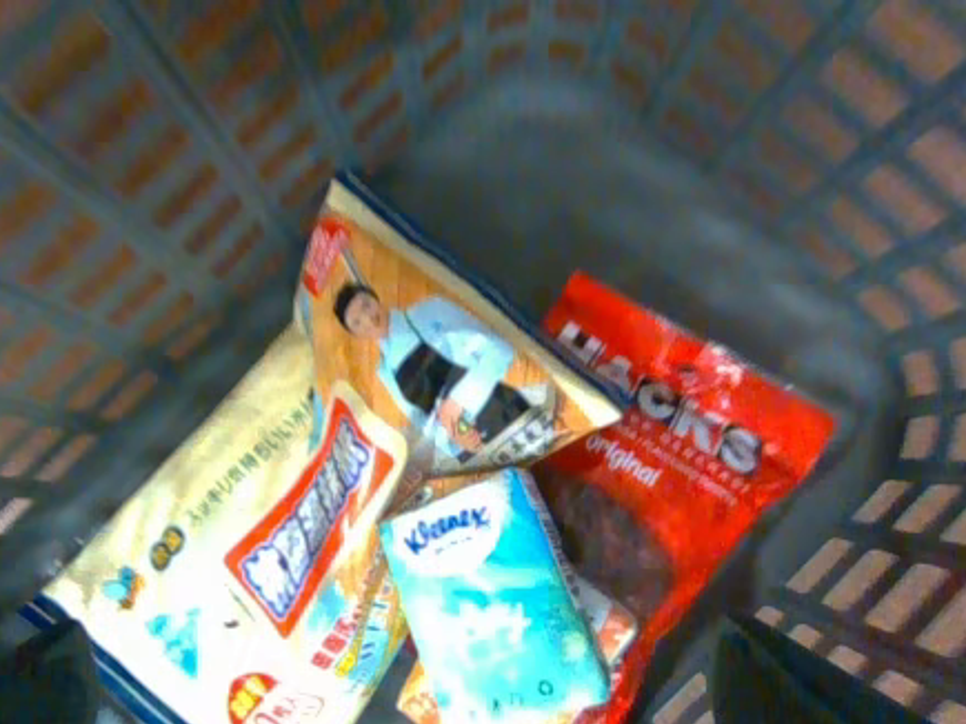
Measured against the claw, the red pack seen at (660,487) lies right.
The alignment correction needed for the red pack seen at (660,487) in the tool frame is 9.2 cm right and 7.1 cm down.
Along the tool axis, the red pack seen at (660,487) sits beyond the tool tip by 15.1 cm.
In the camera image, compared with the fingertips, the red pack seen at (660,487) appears higher.
